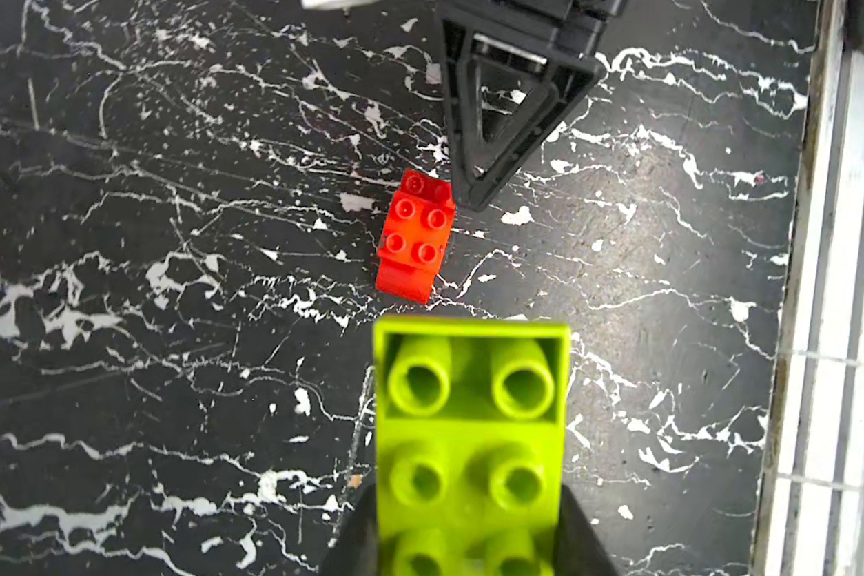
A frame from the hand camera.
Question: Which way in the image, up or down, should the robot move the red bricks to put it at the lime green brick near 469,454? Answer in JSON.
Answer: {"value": "down"}

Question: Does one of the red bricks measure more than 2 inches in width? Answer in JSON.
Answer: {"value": false}

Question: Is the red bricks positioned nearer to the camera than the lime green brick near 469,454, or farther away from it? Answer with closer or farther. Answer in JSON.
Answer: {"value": "farther"}

